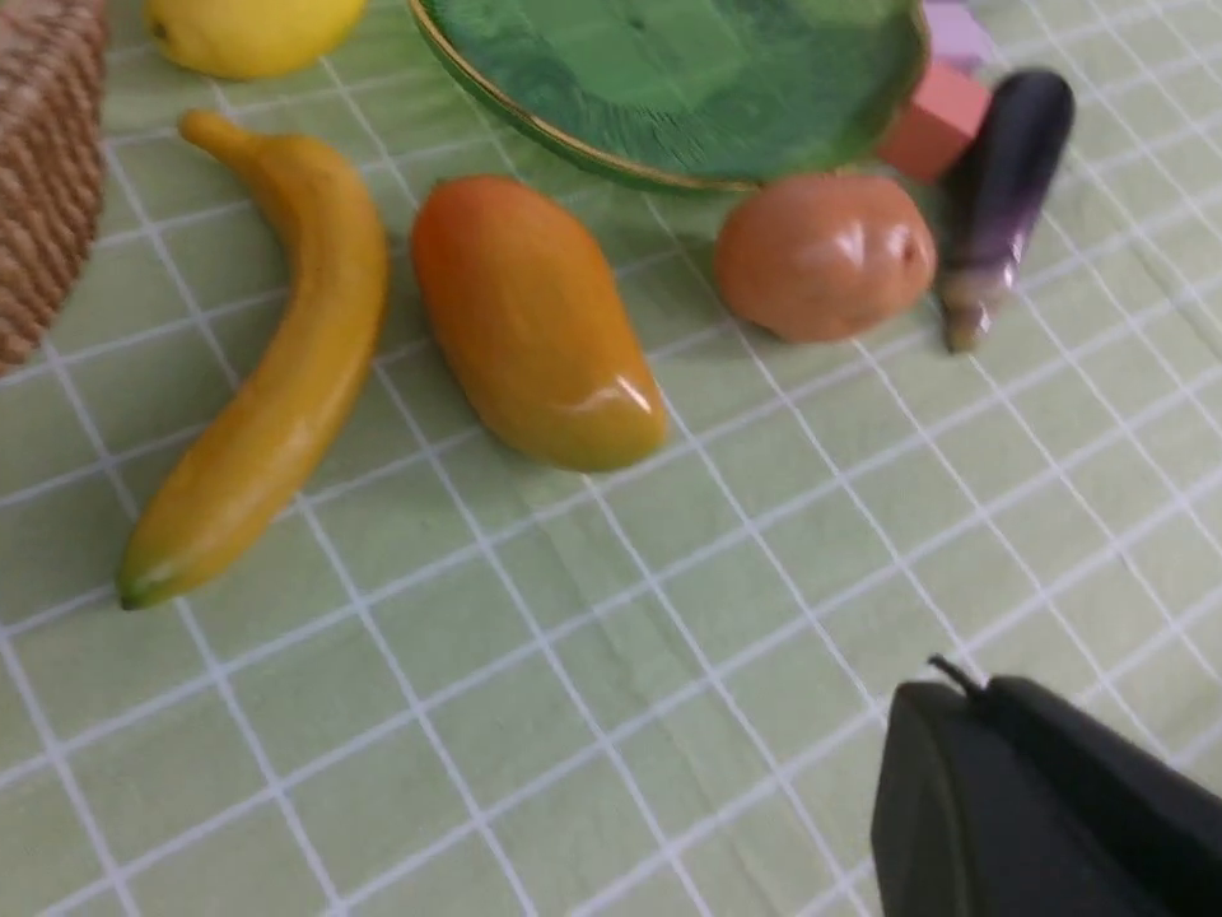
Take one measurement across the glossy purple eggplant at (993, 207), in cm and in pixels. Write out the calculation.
Physical span ~ 4.4 cm
Opposite edges: (942, 189), (1035, 223)
Apparent span = sqrt((1035 - 942)**2 + (223 - 189)**2) = 99 px
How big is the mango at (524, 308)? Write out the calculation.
Physical span ~ 11.1 cm
Opposite edges: (471, 176), (590, 472)
Apparent span = sqrt((590 - 471)**2 + (472 - 176)**2) = 319 px
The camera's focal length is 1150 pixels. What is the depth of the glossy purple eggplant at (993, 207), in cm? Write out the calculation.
Distance from the camera = focal length * physical span / apparent span = 1150 * 4.4 / 99 = 51.1 cm
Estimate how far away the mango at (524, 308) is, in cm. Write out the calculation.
Distance from the camera = focal length * physical span / apparent span = 1150 * 11.1 / 319 = 40.0 cm
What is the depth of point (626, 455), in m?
0.384
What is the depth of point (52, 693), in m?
0.334
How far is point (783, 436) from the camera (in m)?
0.460
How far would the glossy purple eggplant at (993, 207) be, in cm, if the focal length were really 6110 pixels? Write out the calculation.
Distance from the camera = focal length * physical span / apparent span = 6110 * 4.4 / 99 = 271.6 cm
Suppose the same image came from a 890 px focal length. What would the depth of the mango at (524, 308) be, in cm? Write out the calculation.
Distance from the camera = focal length * physical span / apparent span = 890 * 11.1 / 319 = 31.0 cm
